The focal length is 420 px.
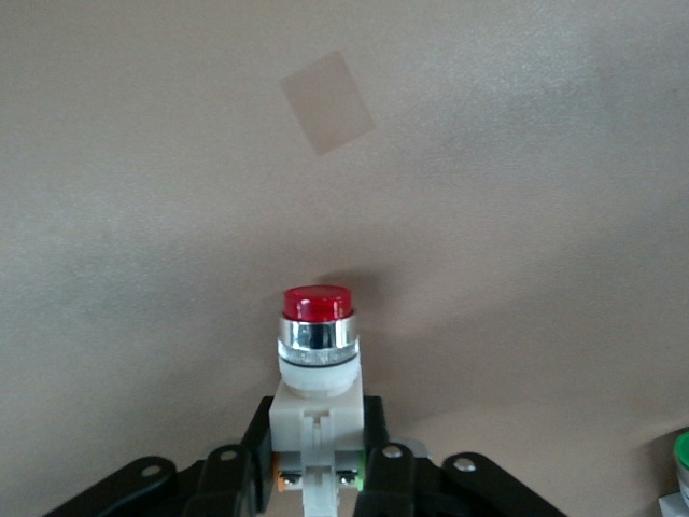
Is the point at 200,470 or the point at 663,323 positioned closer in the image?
the point at 200,470

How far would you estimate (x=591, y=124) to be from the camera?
0.490ft

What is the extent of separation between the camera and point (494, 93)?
5.80 inches

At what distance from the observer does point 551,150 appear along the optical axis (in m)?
0.151

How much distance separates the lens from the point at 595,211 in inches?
6.09

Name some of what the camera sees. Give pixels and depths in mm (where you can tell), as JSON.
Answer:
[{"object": "red button", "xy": [318, 357], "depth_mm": 134}, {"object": "green-capped switch", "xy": [679, 464]}]

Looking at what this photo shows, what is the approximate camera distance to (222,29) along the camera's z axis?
0.471ft

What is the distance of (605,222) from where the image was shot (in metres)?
0.155

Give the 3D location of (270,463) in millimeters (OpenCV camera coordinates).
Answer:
(-26, 68, 141)

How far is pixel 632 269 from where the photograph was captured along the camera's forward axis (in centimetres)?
15.9

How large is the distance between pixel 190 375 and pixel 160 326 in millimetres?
23

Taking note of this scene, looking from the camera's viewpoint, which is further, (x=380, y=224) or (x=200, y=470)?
(x=380, y=224)

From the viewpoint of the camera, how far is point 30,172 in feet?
0.498

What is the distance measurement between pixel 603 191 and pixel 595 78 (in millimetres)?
40

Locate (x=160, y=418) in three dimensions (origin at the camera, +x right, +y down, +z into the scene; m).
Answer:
(-0.076, 0.063, 0.169)

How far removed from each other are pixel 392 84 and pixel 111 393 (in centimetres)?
16.2

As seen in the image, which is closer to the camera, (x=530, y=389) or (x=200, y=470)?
(x=200, y=470)

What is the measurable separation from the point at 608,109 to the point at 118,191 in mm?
181
